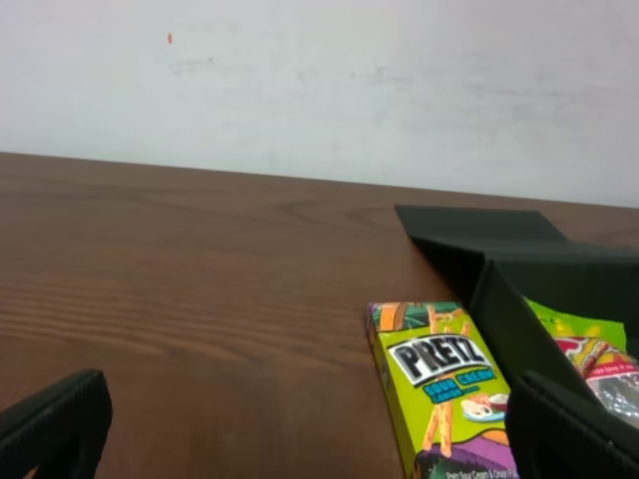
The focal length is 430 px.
[request] If the robot kept only the right half of the image, would the part of the Pretz box at pixel 442,386 still be visible?
[A] yes
[B] no
[reply] [A] yes
[request] Is the container at pixel 597,288 closer to the image's right edge than to its left edge?
[A] yes
[B] no
[reply] [A] yes
[request] If you stood in front of the camera facing into its lens, which hand would be on the side of the Pretz box at pixel 442,386: right or left?
[A] right
[B] left
[reply] [B] left
